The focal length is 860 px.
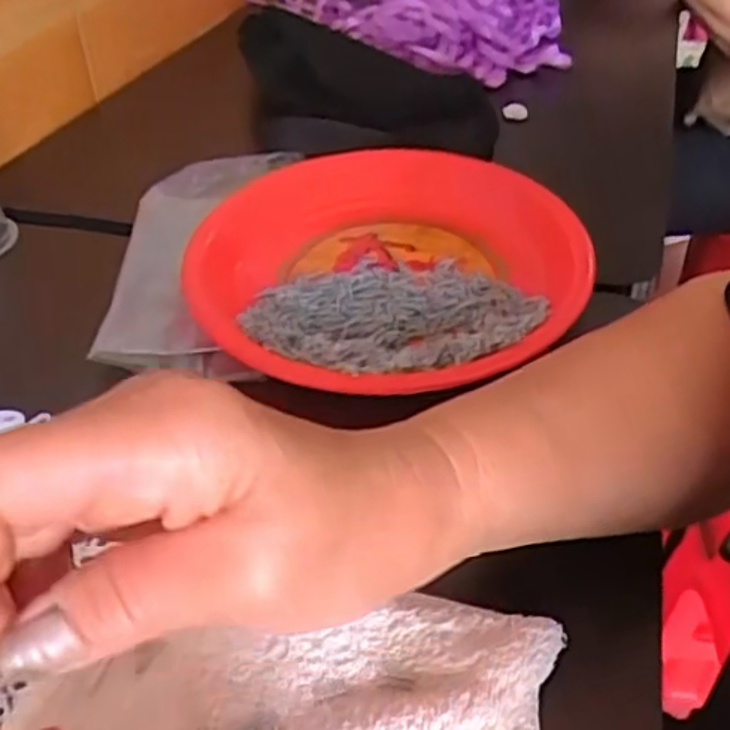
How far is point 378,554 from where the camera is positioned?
21.4 cm

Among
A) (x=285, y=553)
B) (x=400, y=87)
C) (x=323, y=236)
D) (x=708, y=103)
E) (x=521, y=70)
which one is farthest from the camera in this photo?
(x=708, y=103)

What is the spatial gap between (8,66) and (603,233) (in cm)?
58.8

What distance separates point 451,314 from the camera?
1.574 ft

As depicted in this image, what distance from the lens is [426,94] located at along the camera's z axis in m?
0.624

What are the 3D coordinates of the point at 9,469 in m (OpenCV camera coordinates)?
(-0.076, 0.022, 0.187)

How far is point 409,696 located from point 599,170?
2.220ft

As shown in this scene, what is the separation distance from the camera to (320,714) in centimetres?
28.4

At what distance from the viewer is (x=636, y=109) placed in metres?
0.838

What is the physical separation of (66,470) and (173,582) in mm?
36

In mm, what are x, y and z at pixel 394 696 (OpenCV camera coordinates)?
(10, 110, 282)

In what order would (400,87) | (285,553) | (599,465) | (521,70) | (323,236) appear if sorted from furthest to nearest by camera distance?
(521,70) > (400,87) > (323,236) > (599,465) > (285,553)

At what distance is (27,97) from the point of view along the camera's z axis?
0.755m

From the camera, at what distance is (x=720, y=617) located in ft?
1.934

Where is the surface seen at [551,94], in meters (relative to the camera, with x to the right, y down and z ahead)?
(0.171, -0.248, 0.780)

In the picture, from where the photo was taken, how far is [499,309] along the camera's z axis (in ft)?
1.590

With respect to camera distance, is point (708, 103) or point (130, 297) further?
point (708, 103)

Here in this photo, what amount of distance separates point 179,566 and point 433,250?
0.365 meters

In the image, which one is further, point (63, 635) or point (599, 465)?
point (599, 465)

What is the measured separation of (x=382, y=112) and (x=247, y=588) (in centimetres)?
46.9

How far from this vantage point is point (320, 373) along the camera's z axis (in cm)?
42.6

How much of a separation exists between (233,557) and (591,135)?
71.1 centimetres

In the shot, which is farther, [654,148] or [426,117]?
[654,148]
